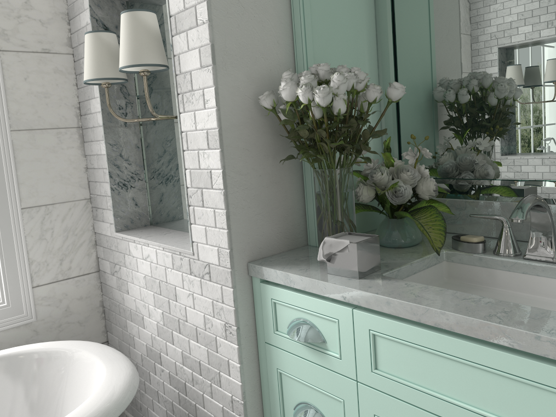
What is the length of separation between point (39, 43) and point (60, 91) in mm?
238

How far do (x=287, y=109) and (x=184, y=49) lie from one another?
45 cm

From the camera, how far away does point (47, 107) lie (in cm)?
234

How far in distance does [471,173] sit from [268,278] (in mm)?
842

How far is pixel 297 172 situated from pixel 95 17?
123 centimetres

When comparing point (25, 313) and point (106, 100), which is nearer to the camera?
point (106, 100)

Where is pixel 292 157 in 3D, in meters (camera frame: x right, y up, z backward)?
(0.05, 0.17, -1.63)

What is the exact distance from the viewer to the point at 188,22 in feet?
5.21

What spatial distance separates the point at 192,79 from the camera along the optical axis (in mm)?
1624

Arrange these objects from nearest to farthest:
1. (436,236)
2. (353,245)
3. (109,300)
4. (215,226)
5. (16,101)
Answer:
(353,245) → (436,236) → (215,226) → (16,101) → (109,300)

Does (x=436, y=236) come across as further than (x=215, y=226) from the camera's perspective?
No

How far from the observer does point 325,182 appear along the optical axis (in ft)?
5.08

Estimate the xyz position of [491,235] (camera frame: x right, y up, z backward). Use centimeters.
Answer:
(76, -10, -174)

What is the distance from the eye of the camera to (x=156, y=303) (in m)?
2.10

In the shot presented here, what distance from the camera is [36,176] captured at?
7.64 feet

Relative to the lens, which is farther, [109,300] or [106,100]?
[109,300]

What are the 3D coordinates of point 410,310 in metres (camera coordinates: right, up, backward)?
(0.32, -0.25, -1.19)

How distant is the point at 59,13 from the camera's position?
2.34 meters

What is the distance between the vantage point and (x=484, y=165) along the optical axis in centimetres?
173

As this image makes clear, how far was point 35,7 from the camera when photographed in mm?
2267

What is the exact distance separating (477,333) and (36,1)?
2.35 meters

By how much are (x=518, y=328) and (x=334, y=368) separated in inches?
23.1

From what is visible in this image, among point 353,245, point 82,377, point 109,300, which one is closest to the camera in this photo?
point 353,245
